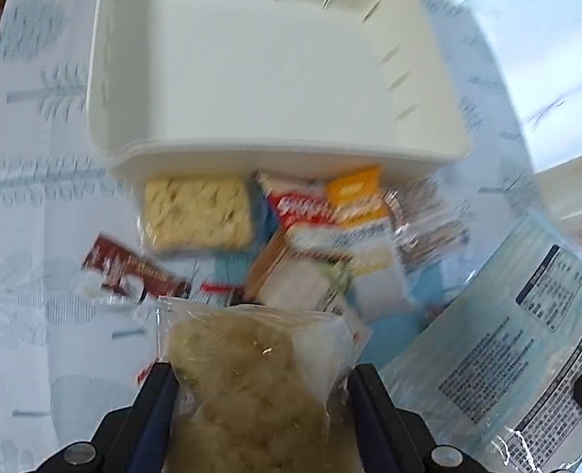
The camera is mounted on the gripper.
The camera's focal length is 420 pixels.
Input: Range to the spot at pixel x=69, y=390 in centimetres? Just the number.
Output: 26.7
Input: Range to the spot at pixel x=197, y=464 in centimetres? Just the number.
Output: 8.8
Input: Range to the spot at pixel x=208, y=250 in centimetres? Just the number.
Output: 31.1
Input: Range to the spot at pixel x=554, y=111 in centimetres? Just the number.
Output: 49.0
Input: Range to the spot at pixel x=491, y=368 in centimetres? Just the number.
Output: 19.3
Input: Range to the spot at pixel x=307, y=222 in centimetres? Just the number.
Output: 31.5
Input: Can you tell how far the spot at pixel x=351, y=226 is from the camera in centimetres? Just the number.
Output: 34.6
